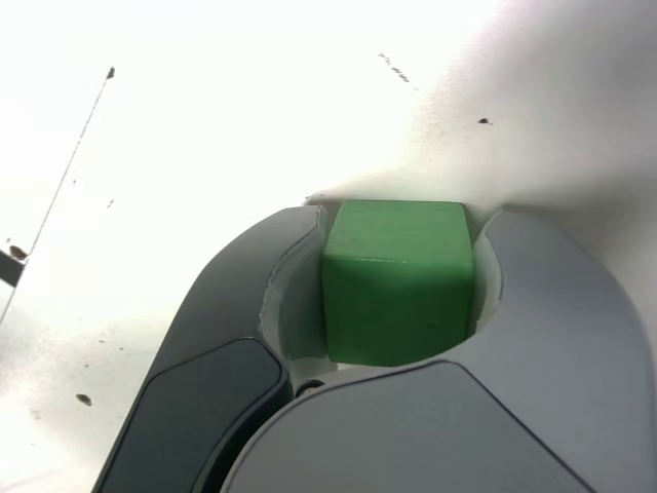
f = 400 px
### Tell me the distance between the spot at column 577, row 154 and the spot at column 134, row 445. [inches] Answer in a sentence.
The distance separating the spot at column 577, row 154 and the spot at column 134, row 445 is roughly 5.2 in.

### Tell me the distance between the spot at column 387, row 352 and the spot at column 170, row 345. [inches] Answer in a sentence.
The distance separating the spot at column 387, row 352 and the spot at column 170, row 345 is roughly 2.5 in.

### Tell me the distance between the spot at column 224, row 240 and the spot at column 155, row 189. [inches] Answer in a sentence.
The distance separating the spot at column 224, row 240 and the spot at column 155, row 189 is roughly 1.3 in.

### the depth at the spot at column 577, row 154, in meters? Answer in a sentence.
Along the camera's viewing axis, the spot at column 577, row 154 is 0.119 m out.

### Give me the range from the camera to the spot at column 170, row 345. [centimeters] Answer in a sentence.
From the viewpoint of this photo, the spot at column 170, row 345 is 7.7 cm away.

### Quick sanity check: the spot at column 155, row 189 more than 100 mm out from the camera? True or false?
true

